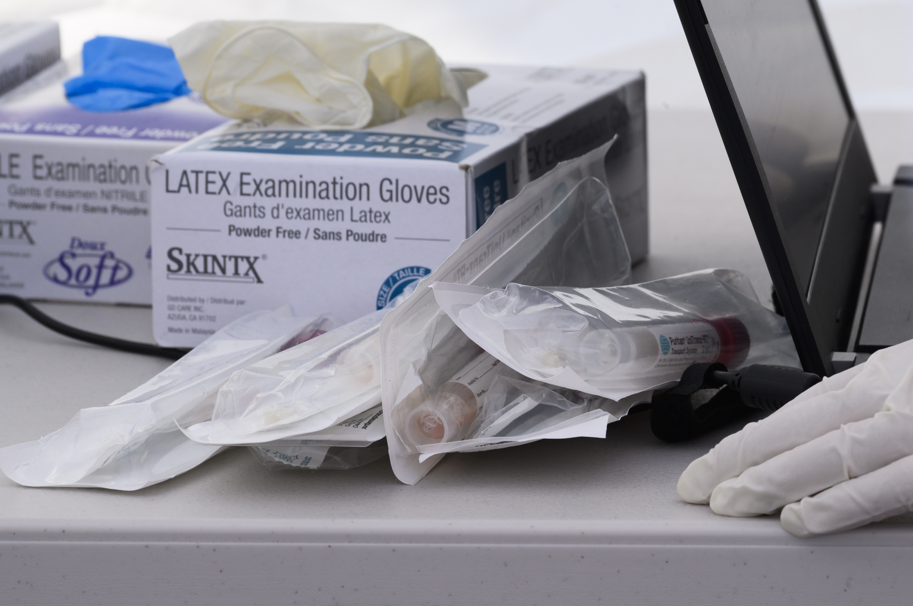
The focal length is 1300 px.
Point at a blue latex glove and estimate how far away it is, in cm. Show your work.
Position in the image: (125, 75)
Edge pixels: (64, 83), (181, 71)
Size in the image = sqrt((181 - 64)^2 + (83 - 71)^2) = 118 px
True size: about 5.9 cm
Distance = focal length * true size / size in the image = 1300 * 5.9 / 118 = 65.0 cm
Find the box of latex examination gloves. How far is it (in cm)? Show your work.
Position in the image: (373, 197)
Edge pixels: (154, 263), (644, 113)
Size in the image = sqrt((644 - 154)^2 + (263 - 113)^2) = 512 px
True size: about 19.9 cm
Distance = focal length * true size / size in the image = 1300 * 19.9 / 512 = 50.5 cm
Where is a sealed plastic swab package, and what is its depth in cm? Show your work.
Position in the image: (621, 329)
Edge pixels: (451, 318), (788, 332)
Size in the image = sqrt((788 - 451)^2 + (332 - 318)^2) = 337 px
True size: about 11.1 cm
Distance = focal length * true size / size in the image = 1300 * 11.1 / 337 = 42.8 cm
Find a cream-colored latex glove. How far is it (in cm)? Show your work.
Position in the image: (316, 70)
Edge pixels: (179, 59), (477, 81)
Size in the image = sqrt((477 - 179)^2 + (81 - 59)^2) = 299 px
True size: about 12.6 cm
Distance = focal length * true size / size in the image = 1300 * 12.6 / 299 = 54.8 cm
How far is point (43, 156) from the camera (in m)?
0.57
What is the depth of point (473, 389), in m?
0.42
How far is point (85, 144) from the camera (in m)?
0.57
